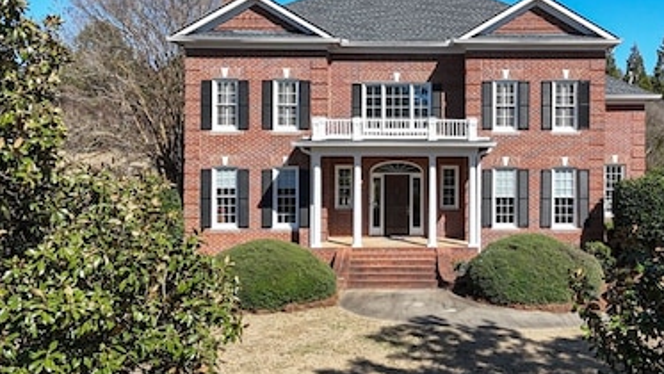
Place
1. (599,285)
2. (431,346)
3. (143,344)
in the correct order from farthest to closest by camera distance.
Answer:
(599,285), (431,346), (143,344)

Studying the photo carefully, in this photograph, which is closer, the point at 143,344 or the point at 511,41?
the point at 143,344

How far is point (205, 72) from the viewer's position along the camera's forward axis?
19440 millimetres

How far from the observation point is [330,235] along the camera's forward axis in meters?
20.4

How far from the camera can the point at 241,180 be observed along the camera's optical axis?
19636 millimetres

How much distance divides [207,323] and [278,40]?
1494 centimetres

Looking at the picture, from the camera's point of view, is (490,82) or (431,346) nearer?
(431,346)

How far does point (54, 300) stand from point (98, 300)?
25 cm

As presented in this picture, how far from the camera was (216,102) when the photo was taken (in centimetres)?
1956

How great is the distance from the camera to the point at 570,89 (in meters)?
18.0

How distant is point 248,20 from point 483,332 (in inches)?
509

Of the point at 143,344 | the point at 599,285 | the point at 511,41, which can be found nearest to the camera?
the point at 143,344

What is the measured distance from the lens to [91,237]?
15.4 ft

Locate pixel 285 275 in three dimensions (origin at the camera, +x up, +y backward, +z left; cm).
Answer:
(-219, -1457, 108)

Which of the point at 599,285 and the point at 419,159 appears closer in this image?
the point at 599,285

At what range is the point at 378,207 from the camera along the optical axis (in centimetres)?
2035

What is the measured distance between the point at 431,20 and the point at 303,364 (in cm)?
1444

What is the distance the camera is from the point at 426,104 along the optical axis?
64.3ft

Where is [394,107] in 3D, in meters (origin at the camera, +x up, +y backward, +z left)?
(2.91, -19.81, -2.31)

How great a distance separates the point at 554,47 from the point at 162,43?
1744cm

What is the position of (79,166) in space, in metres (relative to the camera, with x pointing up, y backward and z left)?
(0.21, -5.47, 2.24)

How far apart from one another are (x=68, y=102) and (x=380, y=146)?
15.3 m

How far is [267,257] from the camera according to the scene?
15054mm
